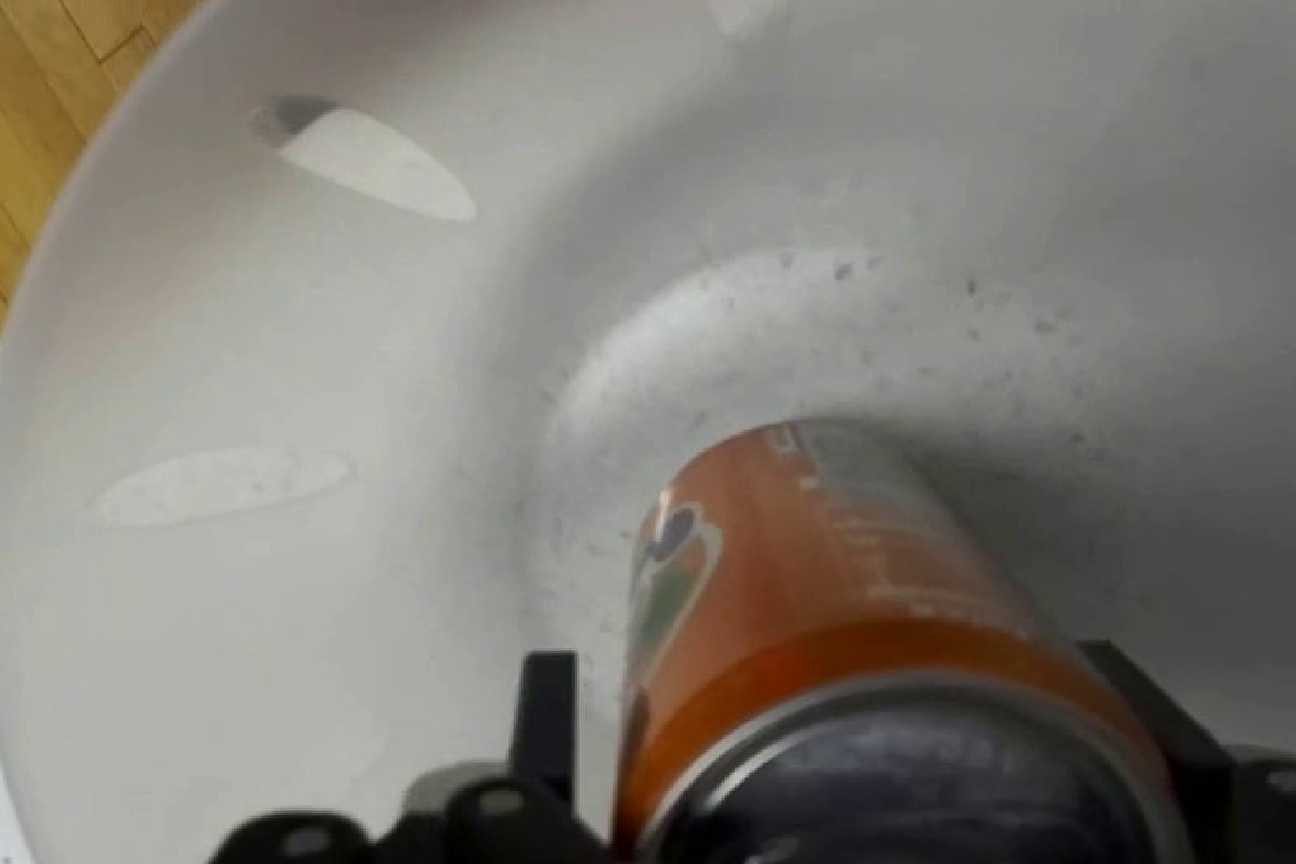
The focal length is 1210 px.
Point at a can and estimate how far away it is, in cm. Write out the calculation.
Location: (891, 772)
Endpoints: (625, 704), (1125, 704)
Apparent size = 1125 - 625 = 500 px
Actual size: about 5.1 cm
Depth = focal length * actual size / apparent size = 1210 * 5.1 / 500 = 12.3 cm
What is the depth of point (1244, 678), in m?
0.21
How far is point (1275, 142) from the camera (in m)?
0.18
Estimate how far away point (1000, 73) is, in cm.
18.9
